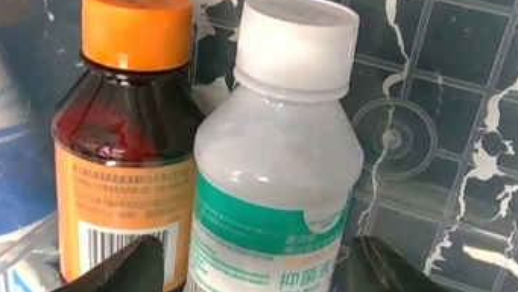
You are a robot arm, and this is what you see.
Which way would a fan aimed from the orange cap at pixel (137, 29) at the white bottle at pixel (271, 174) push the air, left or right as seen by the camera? Right.
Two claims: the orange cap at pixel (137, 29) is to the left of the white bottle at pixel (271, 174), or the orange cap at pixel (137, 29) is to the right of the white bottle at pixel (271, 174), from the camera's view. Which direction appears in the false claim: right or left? Right.
